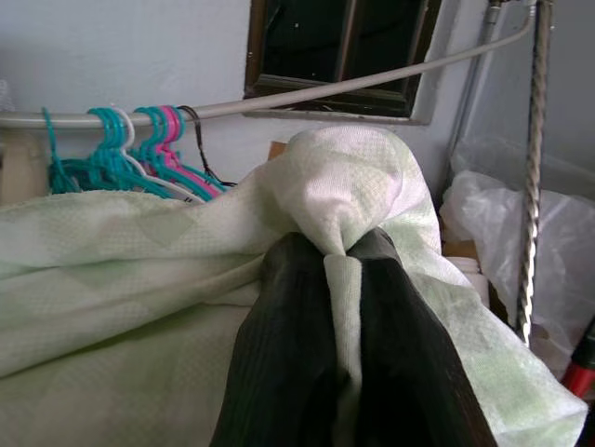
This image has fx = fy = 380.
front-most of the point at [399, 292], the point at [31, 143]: The point at [399, 292].
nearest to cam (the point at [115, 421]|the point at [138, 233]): The point at [115, 421].
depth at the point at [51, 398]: 2.9 inches.
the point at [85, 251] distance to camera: 3.7 inches.
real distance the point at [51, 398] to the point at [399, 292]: 2.7 inches.
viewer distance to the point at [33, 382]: 3.0 inches.
